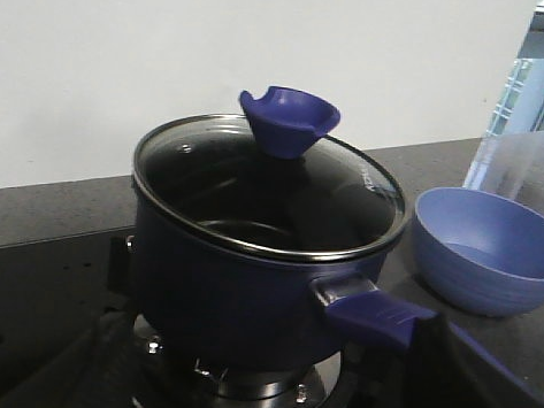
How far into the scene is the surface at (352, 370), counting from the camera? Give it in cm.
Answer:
Roughly 40.3 centimetres
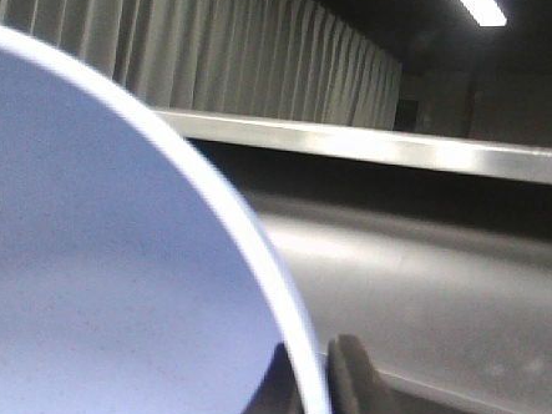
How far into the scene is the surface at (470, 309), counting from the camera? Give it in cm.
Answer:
Roughly 31.4 centimetres
